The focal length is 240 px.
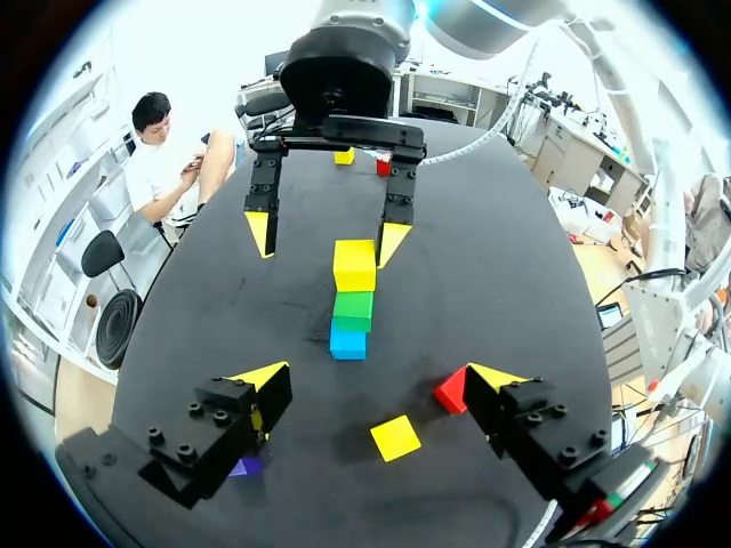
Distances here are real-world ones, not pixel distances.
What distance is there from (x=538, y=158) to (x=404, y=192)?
2.215 meters

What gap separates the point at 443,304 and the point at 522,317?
10.3cm

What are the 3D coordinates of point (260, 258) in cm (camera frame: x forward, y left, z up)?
(29.2, 15.3, 2.8)

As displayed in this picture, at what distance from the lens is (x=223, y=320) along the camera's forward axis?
0.239 meters

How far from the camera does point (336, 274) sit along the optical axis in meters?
0.176

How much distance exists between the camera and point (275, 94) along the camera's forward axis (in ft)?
3.569

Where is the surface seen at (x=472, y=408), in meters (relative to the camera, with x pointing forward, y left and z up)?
(0.091, -0.043, -0.058)

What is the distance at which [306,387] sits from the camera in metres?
0.205

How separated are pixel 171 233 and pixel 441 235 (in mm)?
1259

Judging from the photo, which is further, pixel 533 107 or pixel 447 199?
pixel 533 107

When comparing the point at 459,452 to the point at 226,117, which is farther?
the point at 226,117

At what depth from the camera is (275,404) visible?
8.5cm

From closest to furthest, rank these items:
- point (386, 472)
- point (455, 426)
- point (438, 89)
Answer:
point (386, 472), point (455, 426), point (438, 89)

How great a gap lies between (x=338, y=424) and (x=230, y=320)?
0.551 feet

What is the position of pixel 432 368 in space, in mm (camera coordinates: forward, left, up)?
(219, -54, -87)

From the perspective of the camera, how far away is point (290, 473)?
15.5 centimetres

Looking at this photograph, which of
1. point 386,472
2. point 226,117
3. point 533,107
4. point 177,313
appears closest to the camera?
point 386,472

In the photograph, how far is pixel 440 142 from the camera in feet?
1.643

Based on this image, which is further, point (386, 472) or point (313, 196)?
point (313, 196)

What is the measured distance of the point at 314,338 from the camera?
0.234 meters

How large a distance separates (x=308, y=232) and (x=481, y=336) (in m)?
0.254

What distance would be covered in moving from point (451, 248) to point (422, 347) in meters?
0.143

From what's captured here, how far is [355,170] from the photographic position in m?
0.409
